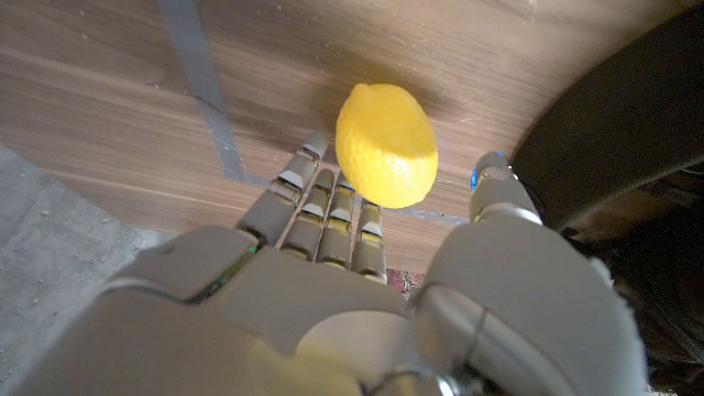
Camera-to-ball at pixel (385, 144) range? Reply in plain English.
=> It's 4.7 inches away.
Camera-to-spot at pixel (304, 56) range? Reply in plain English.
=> It's 5.3 inches away.
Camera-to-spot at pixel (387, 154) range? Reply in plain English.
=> It's 4.7 inches away.
